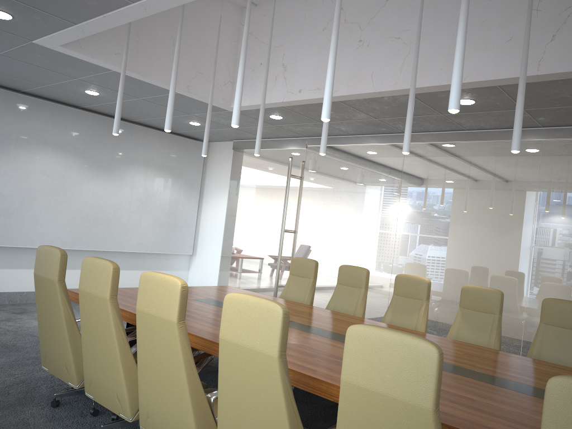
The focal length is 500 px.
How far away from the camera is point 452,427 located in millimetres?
2467

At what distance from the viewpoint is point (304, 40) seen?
6.62 m

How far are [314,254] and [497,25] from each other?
4.96 meters

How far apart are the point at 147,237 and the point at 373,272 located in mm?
4653

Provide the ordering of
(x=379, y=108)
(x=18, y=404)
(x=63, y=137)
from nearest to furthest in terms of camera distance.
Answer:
(x=18, y=404) < (x=379, y=108) < (x=63, y=137)

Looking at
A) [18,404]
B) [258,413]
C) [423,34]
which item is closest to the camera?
[258,413]

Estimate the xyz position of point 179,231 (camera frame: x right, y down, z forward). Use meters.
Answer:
(-2.28, 0.36, 10.56)

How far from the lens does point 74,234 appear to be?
882 cm

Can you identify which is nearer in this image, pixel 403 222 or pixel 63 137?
pixel 403 222

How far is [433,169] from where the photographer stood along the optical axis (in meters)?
7.57

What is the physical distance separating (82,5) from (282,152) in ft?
18.3

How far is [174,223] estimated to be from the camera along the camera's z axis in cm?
1046

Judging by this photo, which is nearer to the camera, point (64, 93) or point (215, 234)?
point (64, 93)

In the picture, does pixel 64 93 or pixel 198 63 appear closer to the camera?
pixel 198 63

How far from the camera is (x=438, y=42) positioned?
5366 millimetres

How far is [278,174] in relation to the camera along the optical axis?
378 inches

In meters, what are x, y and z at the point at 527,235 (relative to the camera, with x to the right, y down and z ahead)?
(3.23, 0.28, 6.61)

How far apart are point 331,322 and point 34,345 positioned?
375cm

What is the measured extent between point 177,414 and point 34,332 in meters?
4.51

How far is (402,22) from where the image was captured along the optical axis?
223 inches

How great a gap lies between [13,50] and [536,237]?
22.8 feet

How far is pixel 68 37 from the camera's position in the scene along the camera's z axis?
5149 millimetres

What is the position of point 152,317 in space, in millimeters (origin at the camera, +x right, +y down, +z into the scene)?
(-842, 645, 3119)
